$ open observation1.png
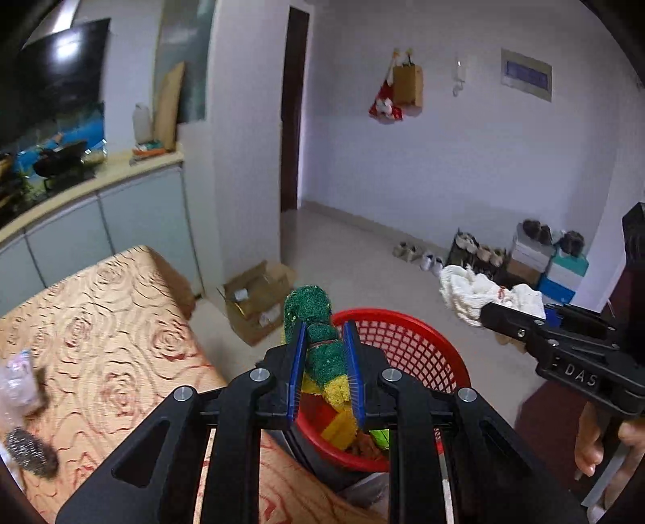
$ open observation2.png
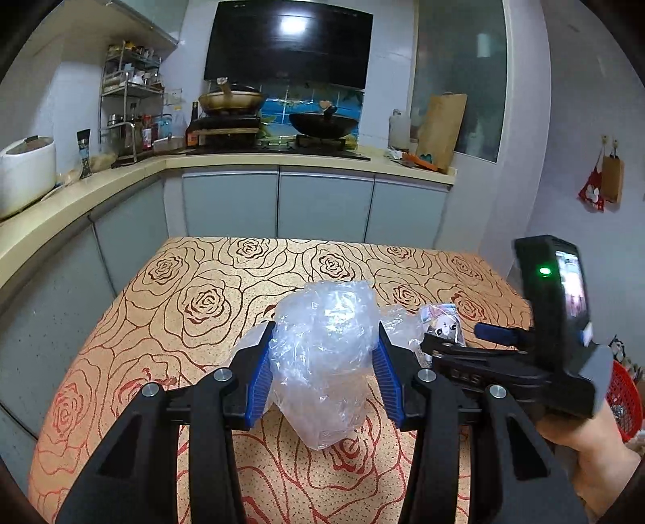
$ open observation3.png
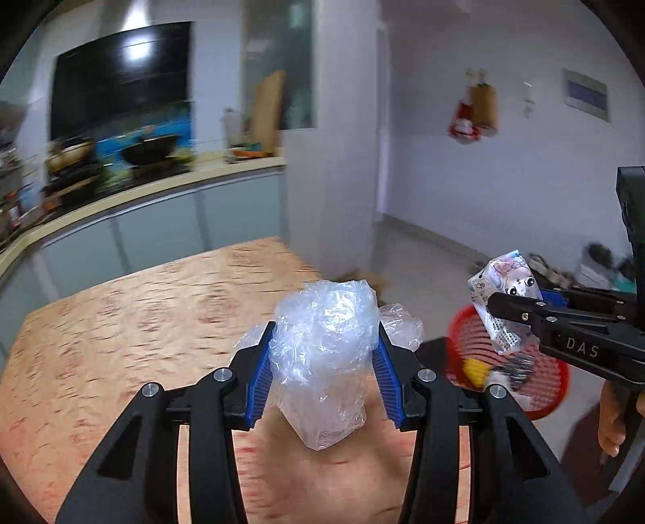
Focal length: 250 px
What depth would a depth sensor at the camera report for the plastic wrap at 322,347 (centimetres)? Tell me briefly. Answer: Looks like 10.1 cm.
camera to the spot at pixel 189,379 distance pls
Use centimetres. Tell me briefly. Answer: 21.2 cm from the camera.
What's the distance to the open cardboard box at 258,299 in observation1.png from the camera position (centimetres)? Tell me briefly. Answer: About 97.3 cm.
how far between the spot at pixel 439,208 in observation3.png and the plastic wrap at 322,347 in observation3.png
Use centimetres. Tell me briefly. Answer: Estimated: 214.7 cm.
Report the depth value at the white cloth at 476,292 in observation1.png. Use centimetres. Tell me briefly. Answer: It's about 15.5 cm away.
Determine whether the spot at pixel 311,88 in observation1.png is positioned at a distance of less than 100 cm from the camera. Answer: no
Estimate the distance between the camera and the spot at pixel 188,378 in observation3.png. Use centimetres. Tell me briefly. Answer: 21.3 cm from the camera.
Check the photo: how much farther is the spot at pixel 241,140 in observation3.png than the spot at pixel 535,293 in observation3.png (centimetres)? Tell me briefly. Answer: It's 108.9 cm farther away.
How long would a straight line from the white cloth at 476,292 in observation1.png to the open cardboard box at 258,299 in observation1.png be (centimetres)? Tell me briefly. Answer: I'd say 90.2 cm.
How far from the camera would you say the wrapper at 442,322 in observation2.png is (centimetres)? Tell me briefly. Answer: Depth: 22.3 cm.
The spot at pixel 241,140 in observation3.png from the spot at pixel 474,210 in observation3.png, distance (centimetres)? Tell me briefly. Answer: Straight line: 173.3 cm.
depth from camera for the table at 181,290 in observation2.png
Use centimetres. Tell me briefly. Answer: The depth is 28.6 cm.
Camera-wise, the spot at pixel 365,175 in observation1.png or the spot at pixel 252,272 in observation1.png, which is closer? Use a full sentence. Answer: The spot at pixel 252,272 in observation1.png is the nearer one.
